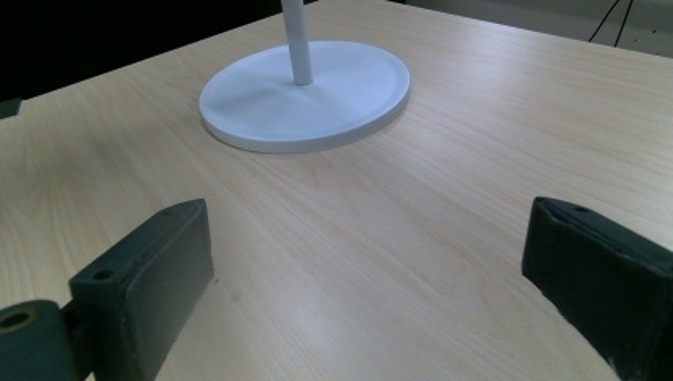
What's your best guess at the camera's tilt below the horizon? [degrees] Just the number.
43
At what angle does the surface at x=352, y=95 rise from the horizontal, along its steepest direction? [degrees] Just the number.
0
